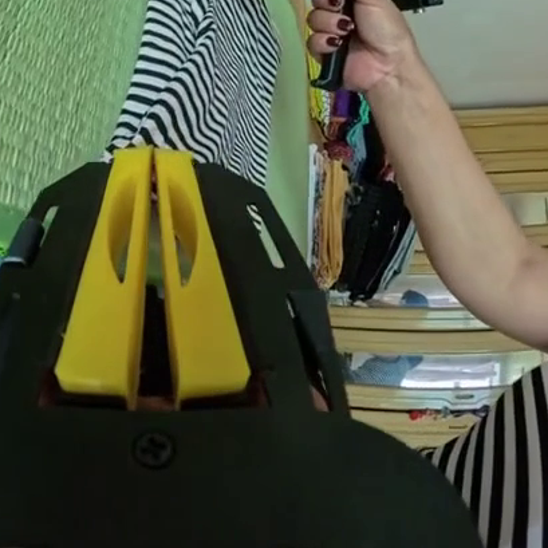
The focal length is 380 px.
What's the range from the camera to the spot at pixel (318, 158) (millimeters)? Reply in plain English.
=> The distance between the lens and the spot at pixel (318, 158) is 1017 millimeters.
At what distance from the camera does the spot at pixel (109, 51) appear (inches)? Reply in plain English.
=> From where the picture was taken, the spot at pixel (109, 51) is about 6.4 inches away.
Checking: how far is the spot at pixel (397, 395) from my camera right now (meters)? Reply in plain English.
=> The distance between the lens and the spot at pixel (397, 395) is 1.689 meters.
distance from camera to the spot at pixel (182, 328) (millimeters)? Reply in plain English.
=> The distance from the camera to the spot at pixel (182, 328) is 75 millimeters.
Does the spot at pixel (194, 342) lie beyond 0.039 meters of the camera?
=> Yes
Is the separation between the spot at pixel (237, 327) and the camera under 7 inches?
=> Yes
